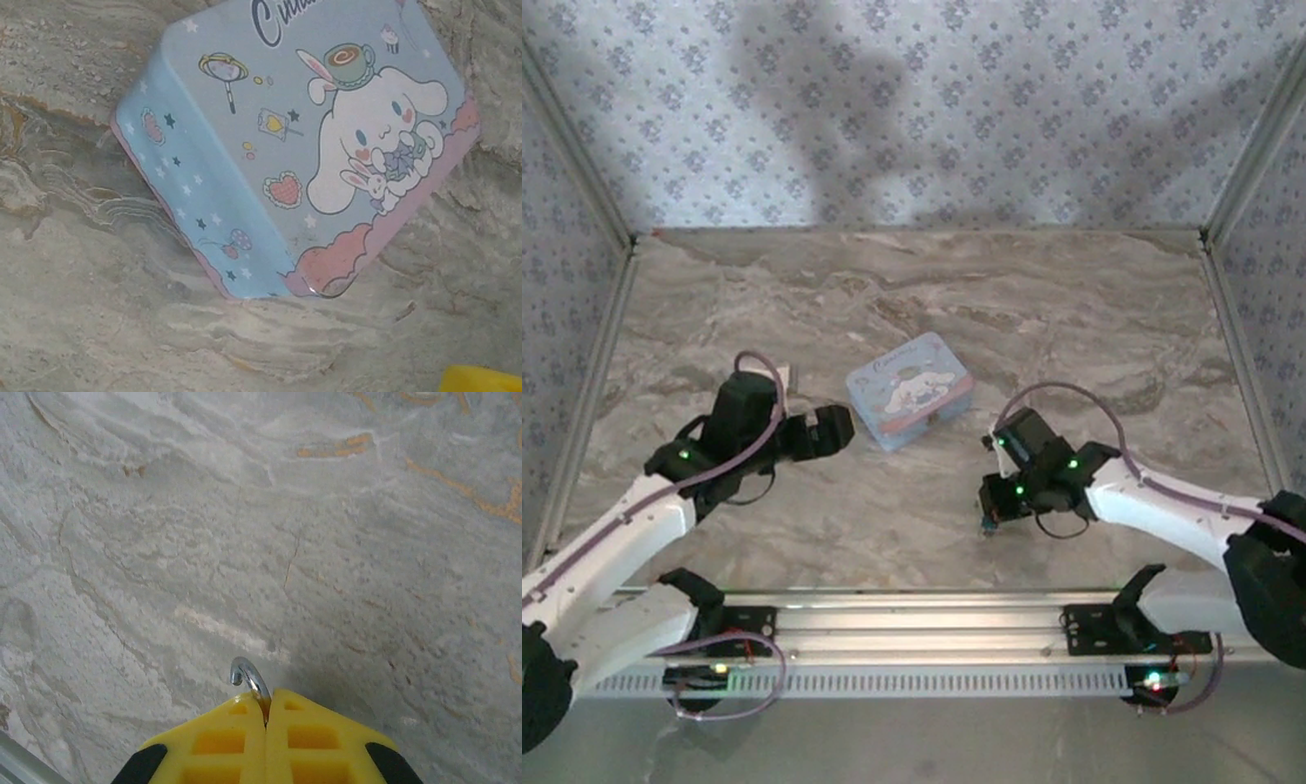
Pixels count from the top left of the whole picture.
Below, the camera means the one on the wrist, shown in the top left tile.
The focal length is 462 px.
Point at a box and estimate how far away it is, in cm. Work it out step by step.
Position in the image: (291, 136)
Edge pixels: (227, 0), (378, 253)
Size in pixels = sqrt((378 - 227)^2 + (253 - 0)^2) = 295 px
Real size ≈ 12.8 cm
Distance = focal length * real size / size in pixels = 462 * 12.8 / 295 = 20.0 cm
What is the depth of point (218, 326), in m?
0.25
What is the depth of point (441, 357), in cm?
32.3
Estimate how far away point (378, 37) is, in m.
0.24
